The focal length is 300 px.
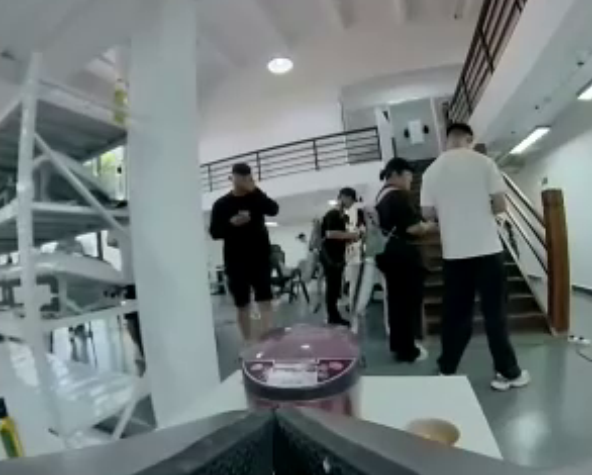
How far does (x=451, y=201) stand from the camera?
1713 mm

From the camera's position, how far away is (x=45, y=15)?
139.6 cm

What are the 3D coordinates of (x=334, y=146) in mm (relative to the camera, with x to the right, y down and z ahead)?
(907, -2133, 7038)

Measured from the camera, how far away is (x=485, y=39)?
3286 millimetres

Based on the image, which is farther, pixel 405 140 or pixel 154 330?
pixel 405 140

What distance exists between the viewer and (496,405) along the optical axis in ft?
4.60

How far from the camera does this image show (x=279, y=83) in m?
7.17

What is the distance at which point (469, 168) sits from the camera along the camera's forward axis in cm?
164.6

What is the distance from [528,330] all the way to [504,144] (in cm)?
328.1

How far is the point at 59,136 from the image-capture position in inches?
48.14

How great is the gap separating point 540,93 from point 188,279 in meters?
3.95

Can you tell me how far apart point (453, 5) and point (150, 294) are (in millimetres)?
7968

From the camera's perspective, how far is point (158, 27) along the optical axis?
1192 mm

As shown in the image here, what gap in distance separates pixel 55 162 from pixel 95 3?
1336 millimetres

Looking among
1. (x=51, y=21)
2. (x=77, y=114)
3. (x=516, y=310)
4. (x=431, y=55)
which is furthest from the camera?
(x=431, y=55)

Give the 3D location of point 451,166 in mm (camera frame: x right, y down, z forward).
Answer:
(924, -427, 1713)

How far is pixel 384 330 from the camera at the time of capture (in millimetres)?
3078

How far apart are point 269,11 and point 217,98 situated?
8.573 feet

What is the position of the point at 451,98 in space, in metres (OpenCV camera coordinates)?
(3.468, -3.127, 6.196)

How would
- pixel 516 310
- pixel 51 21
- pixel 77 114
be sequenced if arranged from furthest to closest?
pixel 516 310, pixel 51 21, pixel 77 114

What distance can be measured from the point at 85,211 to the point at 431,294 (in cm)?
292.5

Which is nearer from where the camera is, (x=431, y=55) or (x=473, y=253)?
(x=473, y=253)

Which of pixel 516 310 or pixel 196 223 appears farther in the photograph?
pixel 516 310
